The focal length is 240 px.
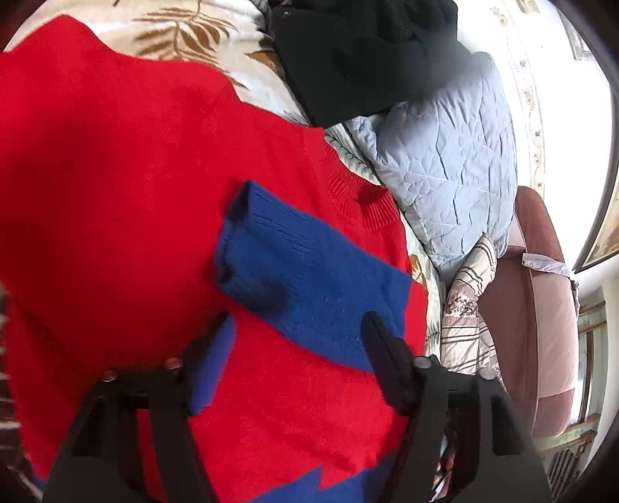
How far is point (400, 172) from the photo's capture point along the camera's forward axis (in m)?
0.321

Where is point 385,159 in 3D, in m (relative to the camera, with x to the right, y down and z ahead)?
(0.127, -0.135, 0.310)

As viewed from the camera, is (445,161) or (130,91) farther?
(445,161)

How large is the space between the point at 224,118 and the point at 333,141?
0.177 metres

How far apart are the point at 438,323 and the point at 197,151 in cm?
55.0

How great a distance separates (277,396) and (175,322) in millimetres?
73

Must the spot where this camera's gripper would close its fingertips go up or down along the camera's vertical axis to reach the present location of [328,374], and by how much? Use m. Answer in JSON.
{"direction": "down", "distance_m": 0.055}

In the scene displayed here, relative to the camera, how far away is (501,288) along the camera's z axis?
1.943 feet

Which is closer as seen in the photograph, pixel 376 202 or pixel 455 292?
pixel 376 202

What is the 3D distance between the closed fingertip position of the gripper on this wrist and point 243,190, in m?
0.077

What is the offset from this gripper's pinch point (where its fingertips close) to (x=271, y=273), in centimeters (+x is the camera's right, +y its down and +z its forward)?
(-1.5, -2.3, 0.4)

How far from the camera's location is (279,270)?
0.139m

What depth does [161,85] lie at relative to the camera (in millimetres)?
94

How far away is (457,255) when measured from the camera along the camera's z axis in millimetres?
491

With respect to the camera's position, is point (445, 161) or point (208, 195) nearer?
point (208, 195)

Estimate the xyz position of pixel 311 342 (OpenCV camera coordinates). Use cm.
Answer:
(0.9, 5.8, 14.7)

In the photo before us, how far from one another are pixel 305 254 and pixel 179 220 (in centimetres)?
7.9

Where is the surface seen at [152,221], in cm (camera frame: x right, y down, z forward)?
(-6.7, -1.4, 9.5)

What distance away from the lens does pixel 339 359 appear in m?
0.162

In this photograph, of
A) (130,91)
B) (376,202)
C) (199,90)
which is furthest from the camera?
(376,202)

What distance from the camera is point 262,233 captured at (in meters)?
0.135

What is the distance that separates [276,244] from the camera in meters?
0.140

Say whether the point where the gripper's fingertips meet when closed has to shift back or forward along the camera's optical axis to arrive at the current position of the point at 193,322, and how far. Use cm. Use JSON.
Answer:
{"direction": "back", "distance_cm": 2.7}

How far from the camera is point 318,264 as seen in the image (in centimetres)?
15.7

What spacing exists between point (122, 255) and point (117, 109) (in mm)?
73

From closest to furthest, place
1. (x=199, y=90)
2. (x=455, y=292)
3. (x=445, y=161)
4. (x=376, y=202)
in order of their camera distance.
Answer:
(x=199, y=90) → (x=376, y=202) → (x=445, y=161) → (x=455, y=292)

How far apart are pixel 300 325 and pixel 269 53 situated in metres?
0.315
